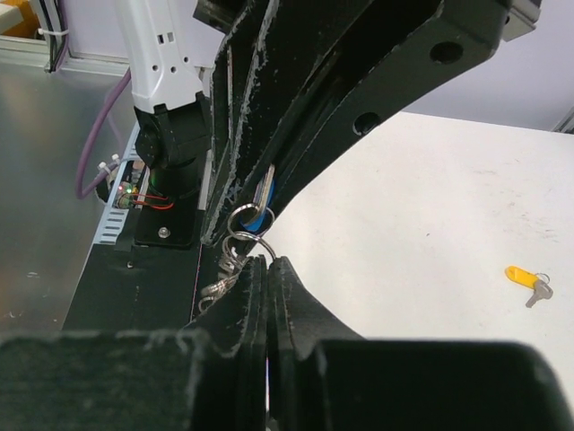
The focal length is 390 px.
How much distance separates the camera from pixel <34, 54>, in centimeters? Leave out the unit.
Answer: 68.6
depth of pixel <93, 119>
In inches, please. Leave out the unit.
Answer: 23.5
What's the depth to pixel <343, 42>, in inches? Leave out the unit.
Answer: 4.2
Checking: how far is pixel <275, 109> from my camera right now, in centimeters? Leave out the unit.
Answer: 12.2
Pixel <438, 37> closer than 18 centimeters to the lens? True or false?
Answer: True.
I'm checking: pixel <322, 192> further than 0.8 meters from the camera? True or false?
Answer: False.
